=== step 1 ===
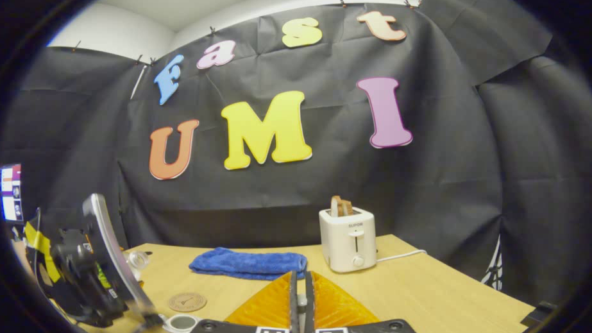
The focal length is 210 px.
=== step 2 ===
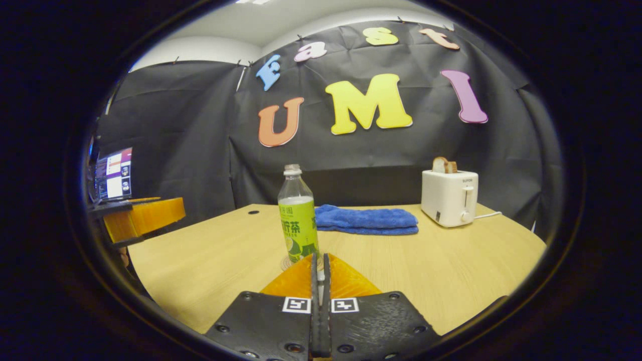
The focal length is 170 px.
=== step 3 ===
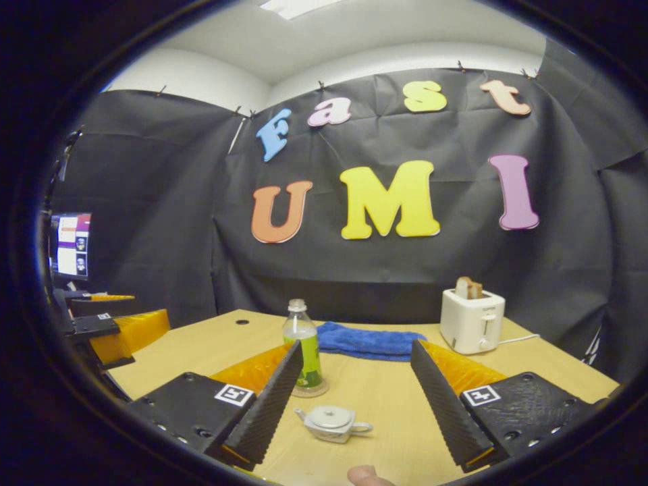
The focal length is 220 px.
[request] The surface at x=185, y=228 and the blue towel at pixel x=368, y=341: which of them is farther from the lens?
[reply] surface at x=185, y=228
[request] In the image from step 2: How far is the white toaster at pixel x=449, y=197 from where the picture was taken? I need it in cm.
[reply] 31.4
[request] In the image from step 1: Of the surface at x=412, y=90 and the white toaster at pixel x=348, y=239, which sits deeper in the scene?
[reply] surface at x=412, y=90
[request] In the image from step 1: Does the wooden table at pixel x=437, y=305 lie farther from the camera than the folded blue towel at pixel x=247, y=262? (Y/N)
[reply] N.
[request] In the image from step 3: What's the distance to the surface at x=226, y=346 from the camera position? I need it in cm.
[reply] 53.1
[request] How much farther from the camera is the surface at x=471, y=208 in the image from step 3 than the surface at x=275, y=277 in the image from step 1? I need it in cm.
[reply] 14.0
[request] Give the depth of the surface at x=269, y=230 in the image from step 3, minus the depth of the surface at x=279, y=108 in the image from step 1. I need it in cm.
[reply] 17.0
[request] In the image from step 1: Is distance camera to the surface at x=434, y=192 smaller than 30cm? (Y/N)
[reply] N.
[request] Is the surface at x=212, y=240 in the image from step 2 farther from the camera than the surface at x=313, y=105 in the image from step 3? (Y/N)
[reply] N.
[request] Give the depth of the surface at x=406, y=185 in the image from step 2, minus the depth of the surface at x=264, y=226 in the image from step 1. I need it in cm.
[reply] -15.2
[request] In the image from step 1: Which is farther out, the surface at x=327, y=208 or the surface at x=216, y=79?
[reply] surface at x=216, y=79
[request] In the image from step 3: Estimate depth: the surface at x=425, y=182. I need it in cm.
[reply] 68.5
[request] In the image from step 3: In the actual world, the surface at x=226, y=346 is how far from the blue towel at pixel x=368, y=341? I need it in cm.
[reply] 41.8
